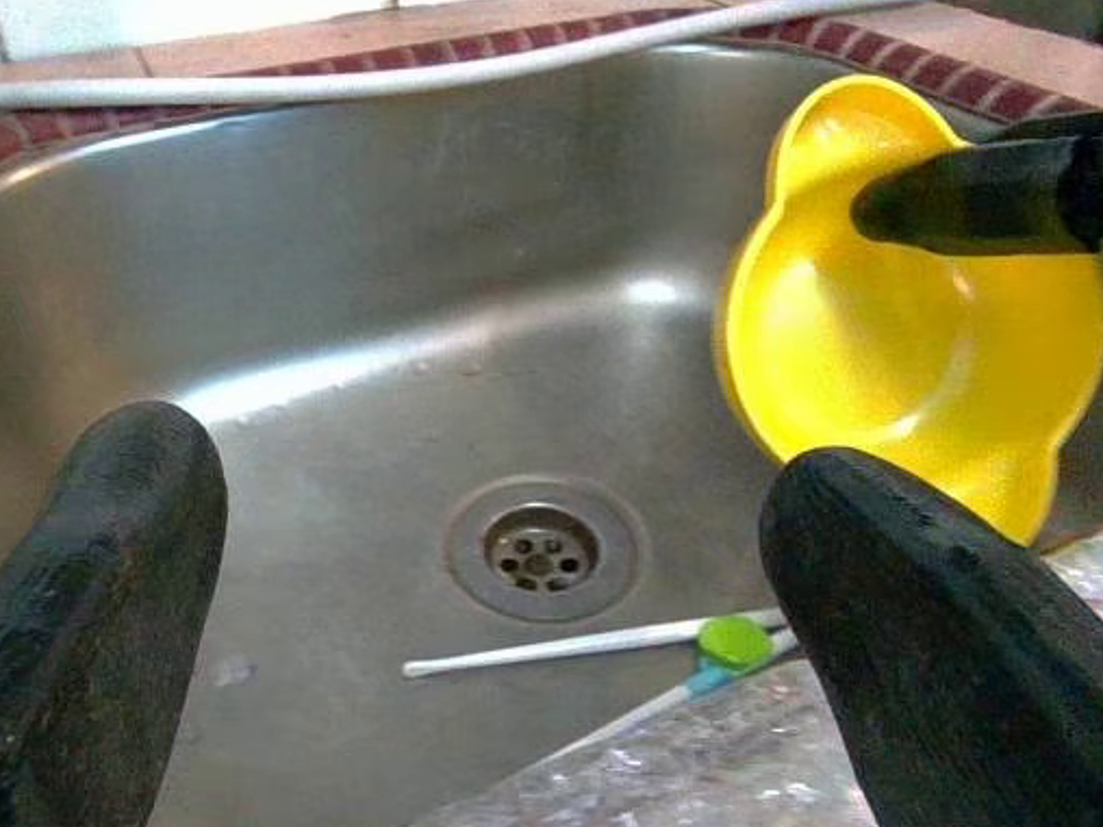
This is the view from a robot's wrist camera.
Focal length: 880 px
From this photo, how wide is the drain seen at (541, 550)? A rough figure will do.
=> Somewhere near 8 cm.
